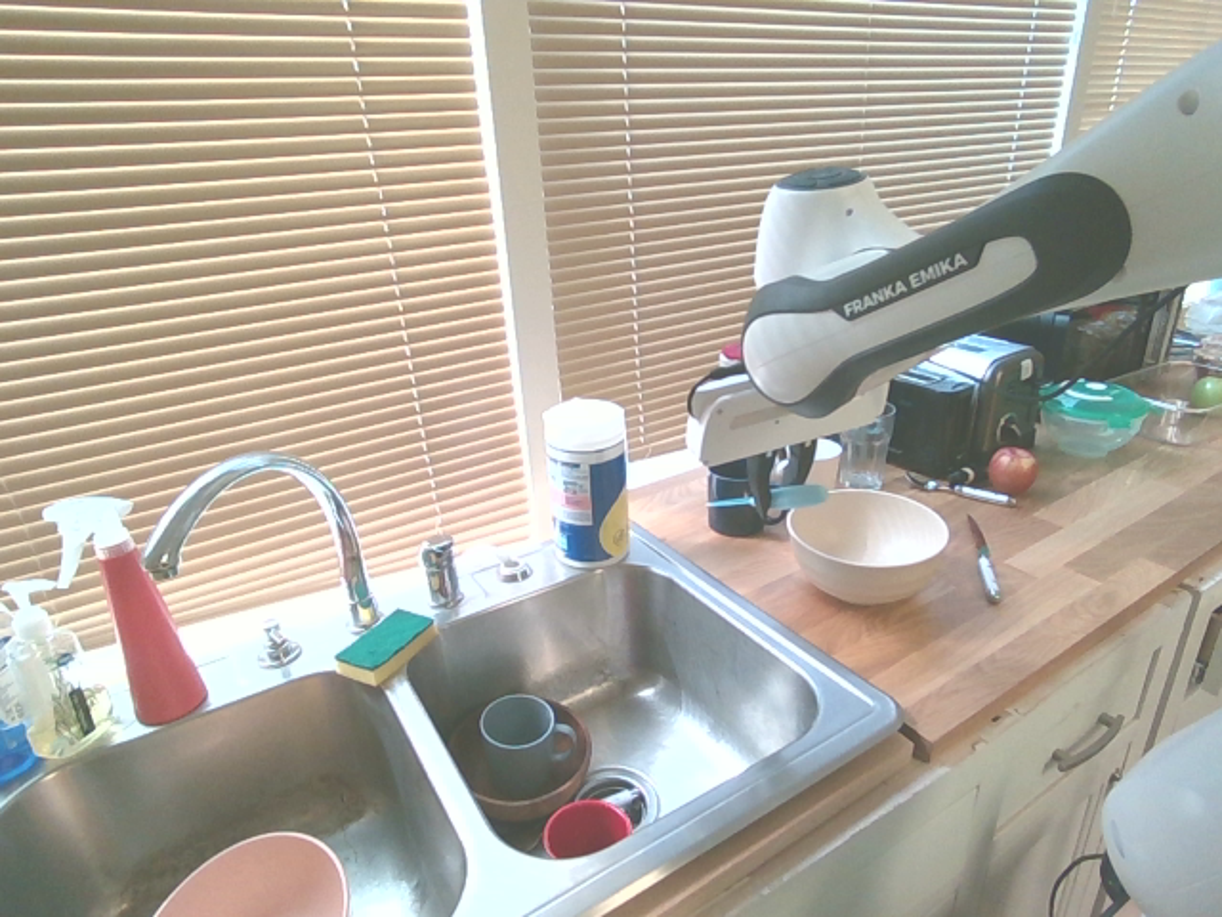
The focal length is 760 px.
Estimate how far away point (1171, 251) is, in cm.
36.7
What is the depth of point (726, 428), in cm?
70.1
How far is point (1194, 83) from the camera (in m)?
0.350
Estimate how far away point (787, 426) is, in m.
0.725
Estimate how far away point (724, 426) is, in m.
0.699
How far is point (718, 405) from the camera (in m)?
0.682
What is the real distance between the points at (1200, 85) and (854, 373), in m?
0.217
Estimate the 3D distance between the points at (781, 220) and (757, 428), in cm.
19.9
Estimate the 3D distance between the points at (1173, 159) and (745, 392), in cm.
36.9
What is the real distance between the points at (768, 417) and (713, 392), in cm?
6.3
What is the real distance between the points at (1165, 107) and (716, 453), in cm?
42.5
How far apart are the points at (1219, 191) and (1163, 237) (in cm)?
2.7
